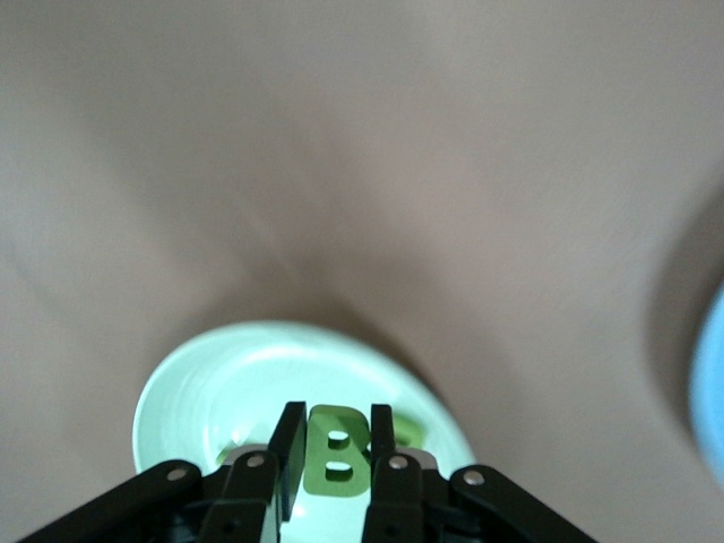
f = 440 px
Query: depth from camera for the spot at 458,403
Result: About 0.225m
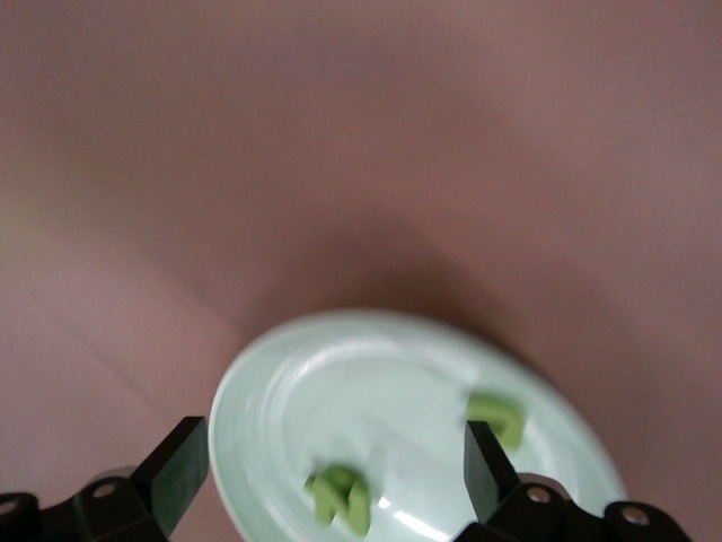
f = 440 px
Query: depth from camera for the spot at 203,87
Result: About 0.189m
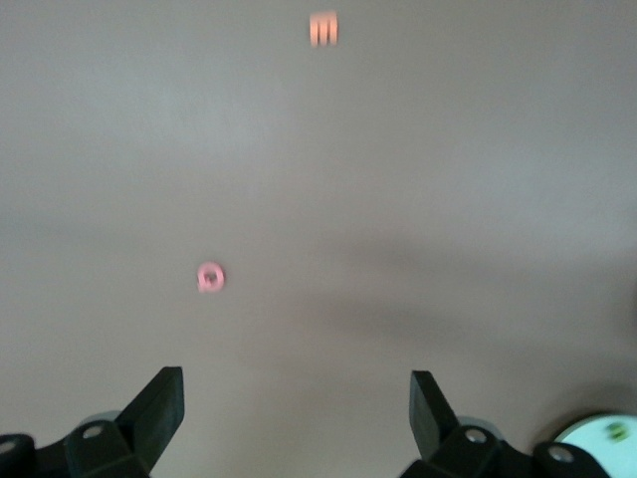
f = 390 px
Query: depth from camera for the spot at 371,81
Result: About 0.448m
